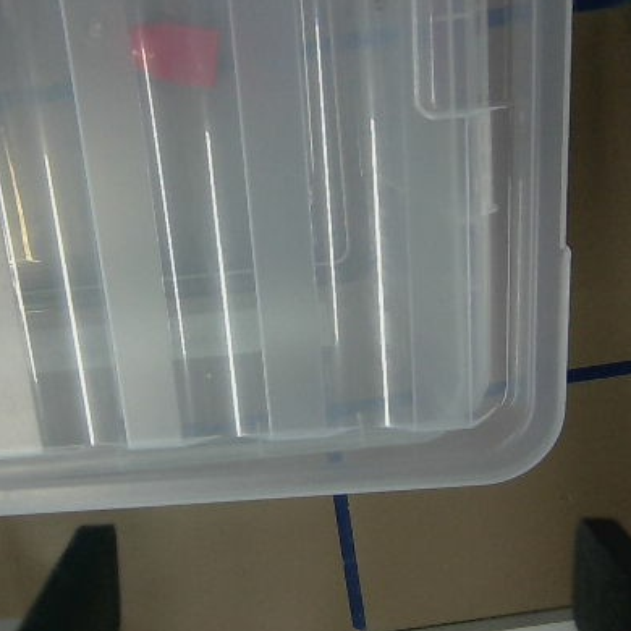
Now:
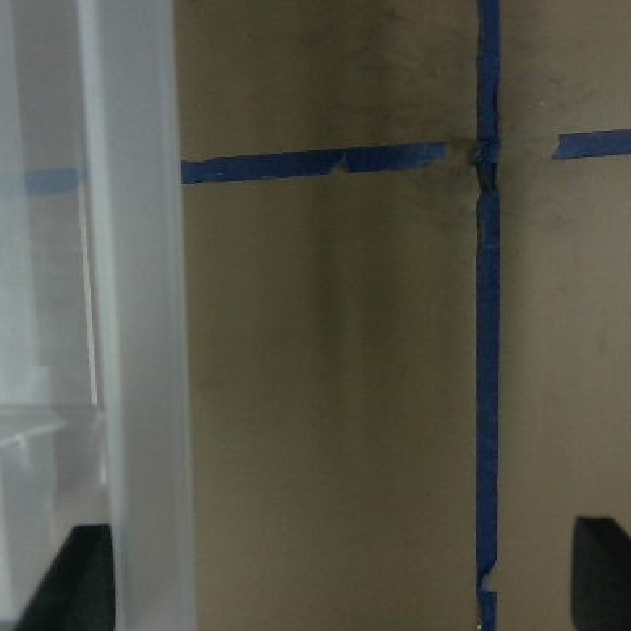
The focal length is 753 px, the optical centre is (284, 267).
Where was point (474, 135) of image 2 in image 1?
out of view
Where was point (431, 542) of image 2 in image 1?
out of view
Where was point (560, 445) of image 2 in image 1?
out of view
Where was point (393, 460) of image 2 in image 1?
[610, 219]
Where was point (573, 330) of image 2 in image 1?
out of view
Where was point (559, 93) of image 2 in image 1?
out of view
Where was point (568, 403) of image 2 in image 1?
out of view
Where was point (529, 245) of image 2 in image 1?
out of view
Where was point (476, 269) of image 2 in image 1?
out of view
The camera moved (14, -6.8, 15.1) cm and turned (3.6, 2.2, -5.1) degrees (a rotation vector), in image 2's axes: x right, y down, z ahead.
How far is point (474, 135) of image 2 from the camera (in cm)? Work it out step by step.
Same point in image 1: out of view, so can't triangulate
Depth by eye: about 30.4 cm
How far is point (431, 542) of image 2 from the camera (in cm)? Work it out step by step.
Same point in image 1: out of view, so can't triangulate
Depth by eye: about 34.5 cm
